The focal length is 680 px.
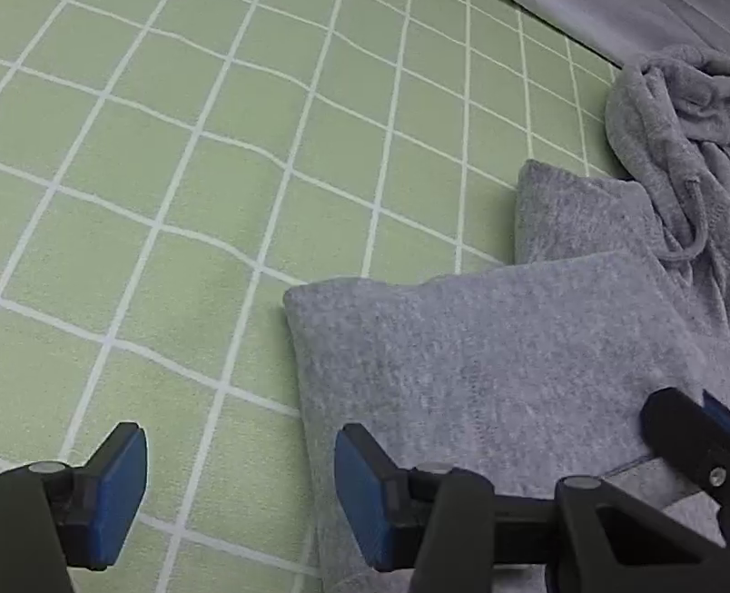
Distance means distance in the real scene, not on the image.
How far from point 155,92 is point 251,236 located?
7.3 centimetres

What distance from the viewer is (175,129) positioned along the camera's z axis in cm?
24.3

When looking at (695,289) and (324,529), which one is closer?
(324,529)

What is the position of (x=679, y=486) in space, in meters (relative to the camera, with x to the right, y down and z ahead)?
(0.094, 0.055, 0.178)

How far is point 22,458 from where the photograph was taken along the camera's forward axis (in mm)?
167

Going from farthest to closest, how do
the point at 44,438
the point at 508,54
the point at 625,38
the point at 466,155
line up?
1. the point at 625,38
2. the point at 508,54
3. the point at 466,155
4. the point at 44,438

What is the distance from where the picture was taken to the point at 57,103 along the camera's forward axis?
22.6 centimetres

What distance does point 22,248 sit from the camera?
0.639ft

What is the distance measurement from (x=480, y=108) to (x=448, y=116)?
0.087 ft

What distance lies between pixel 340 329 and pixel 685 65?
1.075ft

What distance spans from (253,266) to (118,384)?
0.07 m

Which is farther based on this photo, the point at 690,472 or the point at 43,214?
the point at 43,214

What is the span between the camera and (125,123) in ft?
0.77

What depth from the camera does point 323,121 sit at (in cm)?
27.9

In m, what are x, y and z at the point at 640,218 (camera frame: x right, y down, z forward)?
(0.140, -0.038, 0.320)

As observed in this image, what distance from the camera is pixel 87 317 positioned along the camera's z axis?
7.68 inches

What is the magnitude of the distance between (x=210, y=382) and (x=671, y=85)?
0.35m

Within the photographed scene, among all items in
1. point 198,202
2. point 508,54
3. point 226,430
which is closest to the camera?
point 226,430

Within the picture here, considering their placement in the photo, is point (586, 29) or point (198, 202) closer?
point (198, 202)

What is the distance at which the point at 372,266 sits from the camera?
0.835 ft

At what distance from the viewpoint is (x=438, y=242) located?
0.28 metres

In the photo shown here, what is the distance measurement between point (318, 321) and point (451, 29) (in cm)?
23.4

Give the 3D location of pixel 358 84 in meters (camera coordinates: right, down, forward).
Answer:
(-0.001, -0.098, 0.302)
